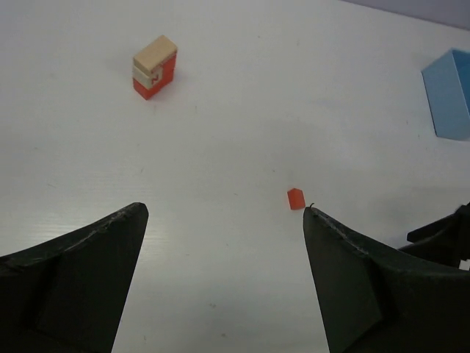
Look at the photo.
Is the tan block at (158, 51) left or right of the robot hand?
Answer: left
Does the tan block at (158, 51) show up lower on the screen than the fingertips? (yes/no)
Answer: no
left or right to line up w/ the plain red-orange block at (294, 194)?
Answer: right
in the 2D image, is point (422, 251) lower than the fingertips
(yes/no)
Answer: yes
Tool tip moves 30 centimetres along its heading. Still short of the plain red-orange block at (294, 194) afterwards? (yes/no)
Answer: no
